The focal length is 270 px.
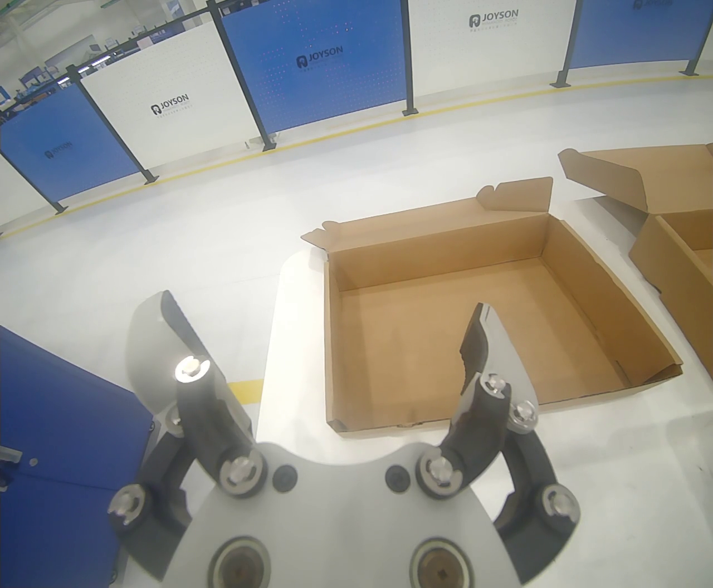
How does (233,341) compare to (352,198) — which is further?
(352,198)

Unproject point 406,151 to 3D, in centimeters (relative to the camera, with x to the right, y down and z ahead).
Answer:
(53.0, -123.9, 228.8)

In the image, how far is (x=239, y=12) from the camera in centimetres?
207.5

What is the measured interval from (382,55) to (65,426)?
3354 mm

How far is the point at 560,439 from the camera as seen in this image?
24.7cm

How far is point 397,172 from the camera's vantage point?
82.57 inches

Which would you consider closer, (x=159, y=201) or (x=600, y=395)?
(x=600, y=395)

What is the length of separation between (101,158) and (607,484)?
4544 mm

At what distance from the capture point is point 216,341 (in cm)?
144.8

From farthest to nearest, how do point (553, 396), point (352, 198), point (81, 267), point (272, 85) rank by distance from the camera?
1. point (272, 85)
2. point (81, 267)
3. point (352, 198)
4. point (553, 396)

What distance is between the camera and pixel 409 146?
2.33 m

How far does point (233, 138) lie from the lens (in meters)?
2.99

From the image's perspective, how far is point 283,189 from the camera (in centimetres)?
232.8

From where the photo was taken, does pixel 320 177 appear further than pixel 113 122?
No

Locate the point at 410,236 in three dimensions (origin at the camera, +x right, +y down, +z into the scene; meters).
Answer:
(0.090, -0.080, 0.371)

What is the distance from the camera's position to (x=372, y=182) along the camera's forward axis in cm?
208.4

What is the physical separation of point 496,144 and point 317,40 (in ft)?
5.98

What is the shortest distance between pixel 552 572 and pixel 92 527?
1360 mm

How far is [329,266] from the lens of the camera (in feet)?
1.21

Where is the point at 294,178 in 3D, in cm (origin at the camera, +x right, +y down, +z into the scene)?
(-46.1, -105.2, 241.4)

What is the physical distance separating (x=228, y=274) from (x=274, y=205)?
2.500 feet

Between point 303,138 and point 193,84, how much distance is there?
118.7 cm

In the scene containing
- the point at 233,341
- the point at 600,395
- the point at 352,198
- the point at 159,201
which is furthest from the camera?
the point at 159,201
